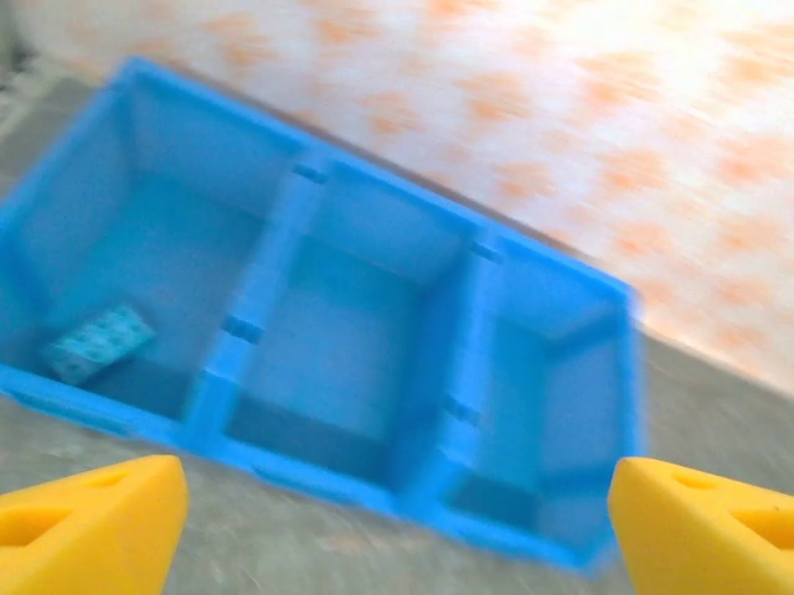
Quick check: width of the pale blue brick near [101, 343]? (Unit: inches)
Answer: About 1.5in
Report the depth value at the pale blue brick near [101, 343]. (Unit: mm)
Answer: About 344mm
